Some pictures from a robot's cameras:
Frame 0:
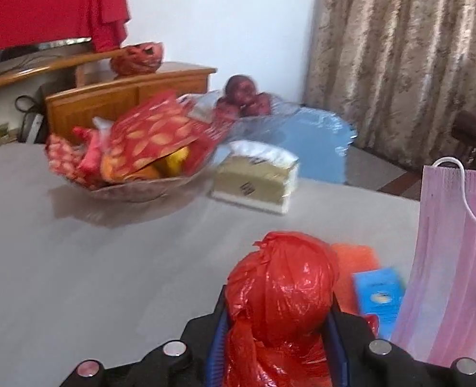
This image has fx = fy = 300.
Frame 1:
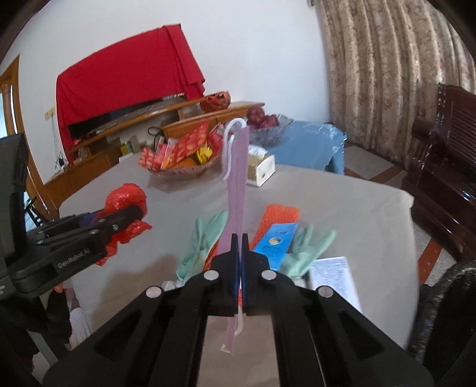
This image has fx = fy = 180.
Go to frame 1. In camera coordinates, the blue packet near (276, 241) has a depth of 25.0 cm.
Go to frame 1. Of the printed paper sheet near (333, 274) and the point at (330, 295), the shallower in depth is the point at (330, 295).
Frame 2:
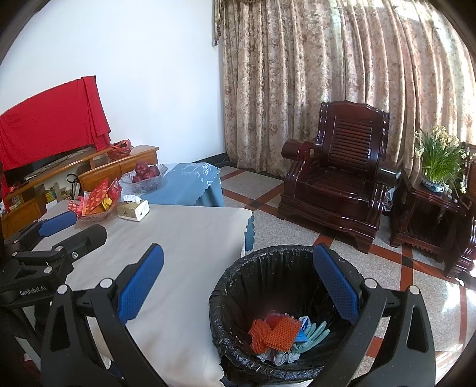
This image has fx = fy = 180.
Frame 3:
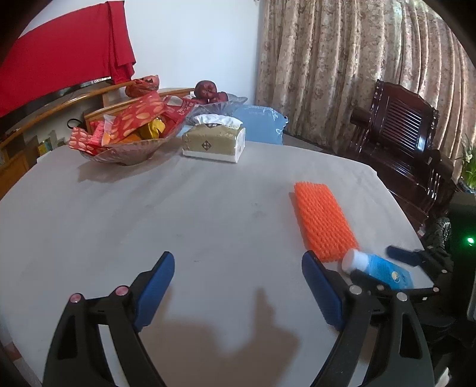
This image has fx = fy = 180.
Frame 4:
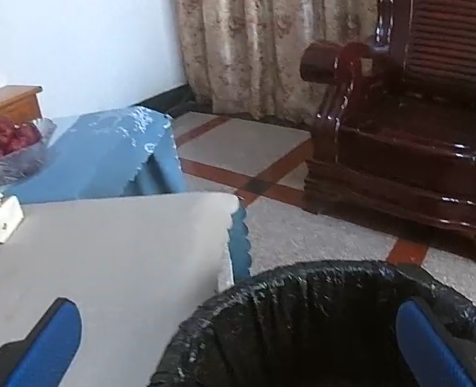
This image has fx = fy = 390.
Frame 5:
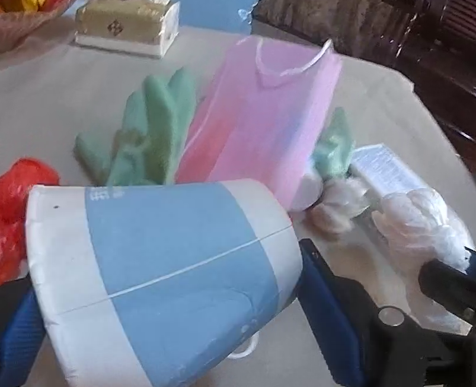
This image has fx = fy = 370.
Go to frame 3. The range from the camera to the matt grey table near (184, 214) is 24.0 cm.
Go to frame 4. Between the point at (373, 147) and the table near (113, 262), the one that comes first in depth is the table near (113, 262).
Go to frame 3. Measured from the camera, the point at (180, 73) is 136.9 cm away.
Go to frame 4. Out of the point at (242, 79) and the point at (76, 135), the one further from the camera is the point at (242, 79).
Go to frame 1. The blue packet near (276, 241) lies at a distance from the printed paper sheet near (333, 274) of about 9.4 cm.
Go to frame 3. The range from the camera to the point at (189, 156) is 36.6 cm.
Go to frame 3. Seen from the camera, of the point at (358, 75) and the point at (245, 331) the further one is the point at (358, 75).
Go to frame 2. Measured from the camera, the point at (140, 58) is 139.1 cm away.
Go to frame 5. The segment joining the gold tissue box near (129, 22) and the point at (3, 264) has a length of 32.4 cm.
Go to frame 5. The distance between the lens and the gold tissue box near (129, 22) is 37.9 cm.
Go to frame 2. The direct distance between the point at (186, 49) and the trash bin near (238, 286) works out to 262.4 cm.
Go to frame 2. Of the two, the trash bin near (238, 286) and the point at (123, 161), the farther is the point at (123, 161).
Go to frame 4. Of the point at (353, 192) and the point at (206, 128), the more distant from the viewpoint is the point at (206, 128).
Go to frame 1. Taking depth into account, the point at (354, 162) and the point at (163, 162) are 168.2 cm apart.
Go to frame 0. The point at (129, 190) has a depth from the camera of 37.3 cm.
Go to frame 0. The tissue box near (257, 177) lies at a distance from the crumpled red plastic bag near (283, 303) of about 33.8 cm.
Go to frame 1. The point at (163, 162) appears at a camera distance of 47.4 cm.
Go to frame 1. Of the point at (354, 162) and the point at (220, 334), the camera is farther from the point at (354, 162).
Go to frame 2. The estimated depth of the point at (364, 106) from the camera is 121.5 cm.
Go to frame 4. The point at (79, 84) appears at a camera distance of 213.4 cm.
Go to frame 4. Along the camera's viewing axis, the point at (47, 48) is 188.6 cm out.
